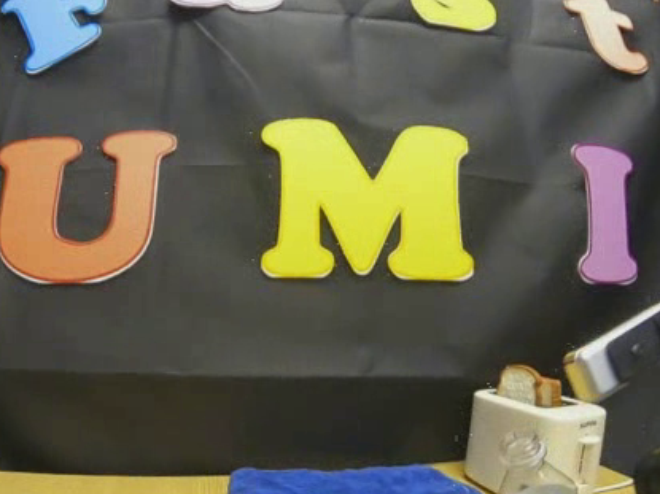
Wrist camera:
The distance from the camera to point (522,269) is 81.0 cm.
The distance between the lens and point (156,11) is 87.9 cm.
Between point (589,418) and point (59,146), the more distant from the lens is point (59,146).
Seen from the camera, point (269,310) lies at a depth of 74.0 cm.
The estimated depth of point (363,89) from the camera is 87.0 cm.
